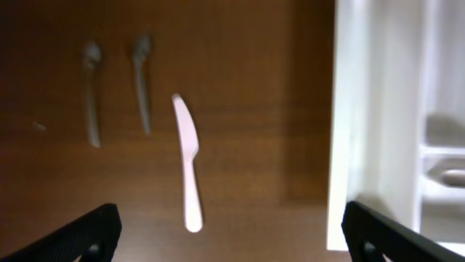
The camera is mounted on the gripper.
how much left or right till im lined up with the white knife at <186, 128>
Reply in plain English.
Laterally, the white knife at <186, 128> lies away from the gripper tips by 6.0 centimeters left.
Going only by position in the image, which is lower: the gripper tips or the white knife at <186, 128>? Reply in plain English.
In the image, the gripper tips appear lower than the white knife at <186, 128>.
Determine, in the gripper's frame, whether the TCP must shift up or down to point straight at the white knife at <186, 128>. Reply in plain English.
In gripper coordinates, pointing straight at the white knife at <186, 128> requires the gripper to move down.
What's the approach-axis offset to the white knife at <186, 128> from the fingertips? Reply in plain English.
Projected onto the approach axis, the distance from the fingertips to the white knife at <186, 128> comes to 20.8 centimeters.
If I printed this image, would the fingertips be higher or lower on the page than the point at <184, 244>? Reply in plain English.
The fingertips are higher in the image.
